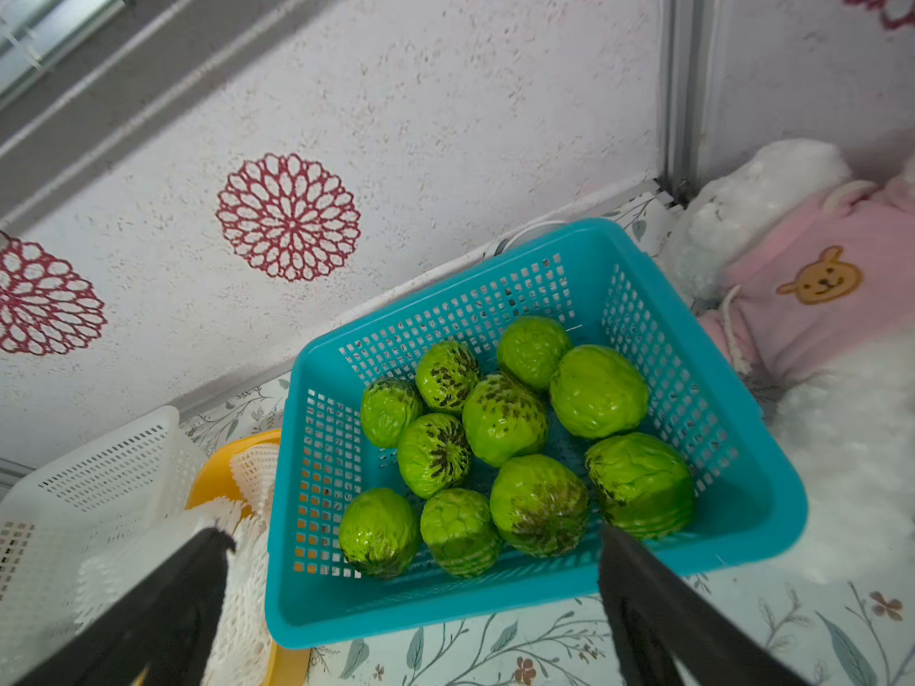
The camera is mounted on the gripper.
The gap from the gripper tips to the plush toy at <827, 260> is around 331 millimeters.
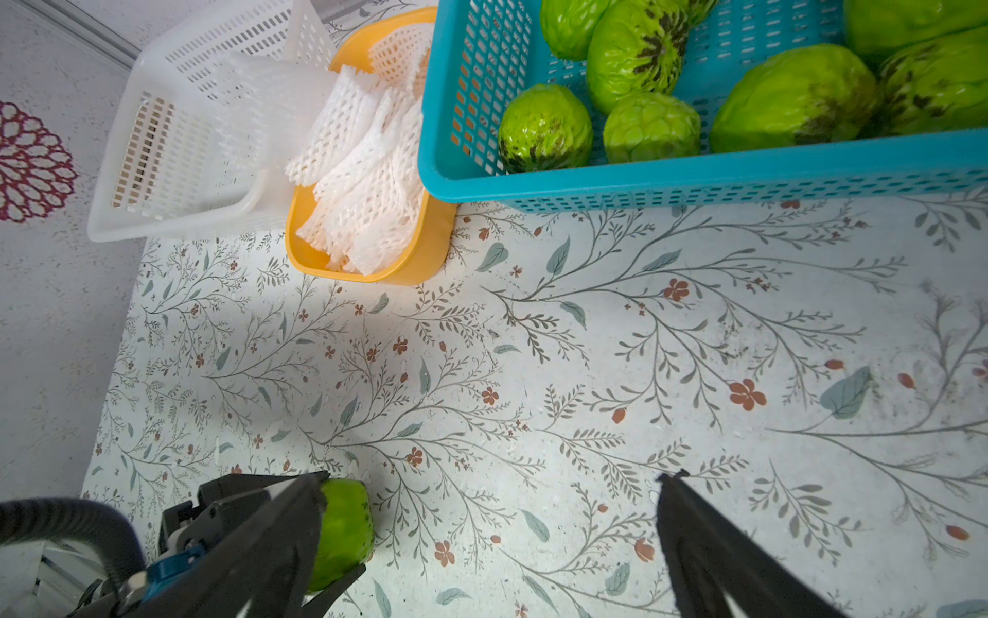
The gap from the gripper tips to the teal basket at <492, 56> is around 308 millimeters.
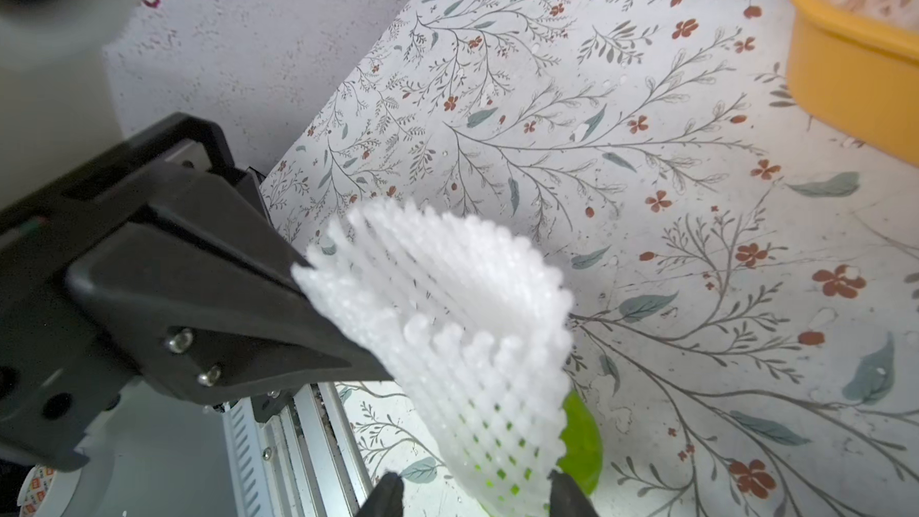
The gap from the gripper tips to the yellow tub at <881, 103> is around 230 millimeters.
